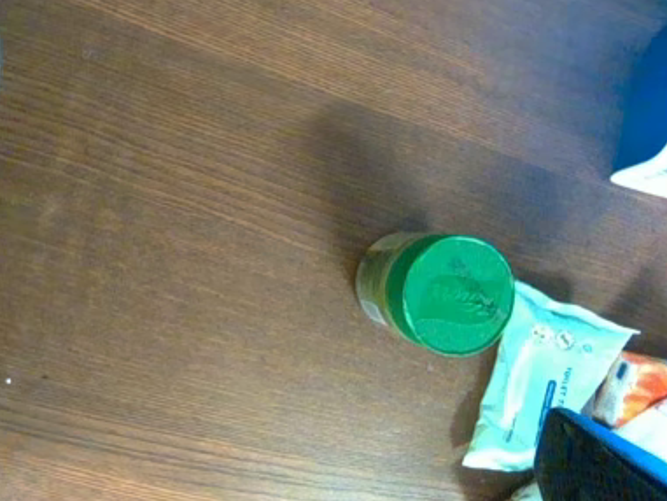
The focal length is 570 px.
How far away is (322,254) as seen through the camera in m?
0.39

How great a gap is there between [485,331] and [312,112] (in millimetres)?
177

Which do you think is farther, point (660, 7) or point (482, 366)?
point (660, 7)

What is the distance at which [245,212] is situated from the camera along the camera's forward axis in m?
0.37

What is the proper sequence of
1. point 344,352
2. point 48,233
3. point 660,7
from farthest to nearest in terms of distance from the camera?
point 660,7 > point 344,352 > point 48,233

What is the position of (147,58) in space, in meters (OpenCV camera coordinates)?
(-0.119, -0.123, 0.350)

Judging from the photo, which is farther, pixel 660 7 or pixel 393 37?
pixel 660 7

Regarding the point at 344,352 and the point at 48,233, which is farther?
the point at 344,352

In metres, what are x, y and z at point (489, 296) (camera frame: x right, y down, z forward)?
(0.084, 0.025, 0.325)

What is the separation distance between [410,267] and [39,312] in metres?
0.23

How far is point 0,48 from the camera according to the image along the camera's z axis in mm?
316

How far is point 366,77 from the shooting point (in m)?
0.39

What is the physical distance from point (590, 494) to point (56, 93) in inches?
13.87

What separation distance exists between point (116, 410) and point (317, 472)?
14.2cm

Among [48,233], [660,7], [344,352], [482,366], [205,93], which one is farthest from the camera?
[660,7]

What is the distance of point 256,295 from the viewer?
374 mm

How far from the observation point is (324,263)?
38.7cm

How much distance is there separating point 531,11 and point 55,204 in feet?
1.16

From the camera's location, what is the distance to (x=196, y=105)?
0.36 metres

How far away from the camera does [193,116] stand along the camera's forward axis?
0.36m

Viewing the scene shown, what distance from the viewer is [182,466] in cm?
36.5

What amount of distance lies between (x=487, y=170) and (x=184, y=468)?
0.954 feet

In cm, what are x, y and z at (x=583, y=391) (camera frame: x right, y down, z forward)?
(17.0, 9.7, 41.6)
